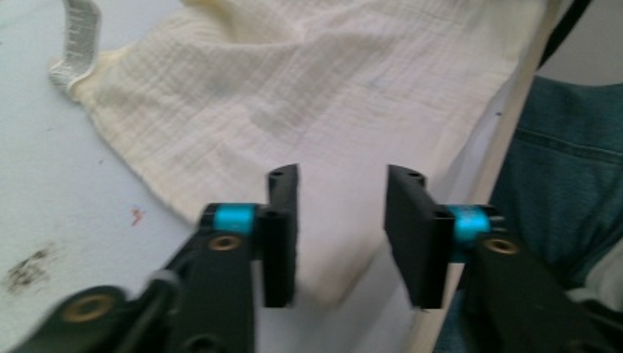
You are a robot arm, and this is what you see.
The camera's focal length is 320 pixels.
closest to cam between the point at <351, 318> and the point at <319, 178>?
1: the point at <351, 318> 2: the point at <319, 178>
1

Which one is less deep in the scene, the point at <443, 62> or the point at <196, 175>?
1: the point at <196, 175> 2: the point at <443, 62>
1

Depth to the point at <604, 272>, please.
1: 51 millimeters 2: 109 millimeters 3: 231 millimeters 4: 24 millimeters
3

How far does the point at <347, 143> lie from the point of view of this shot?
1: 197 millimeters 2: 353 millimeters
1

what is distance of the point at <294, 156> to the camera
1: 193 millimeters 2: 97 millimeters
1

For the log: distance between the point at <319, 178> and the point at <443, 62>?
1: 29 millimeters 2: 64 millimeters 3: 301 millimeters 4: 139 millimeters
4

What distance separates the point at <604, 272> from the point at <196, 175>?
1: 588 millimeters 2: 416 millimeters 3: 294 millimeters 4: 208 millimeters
3

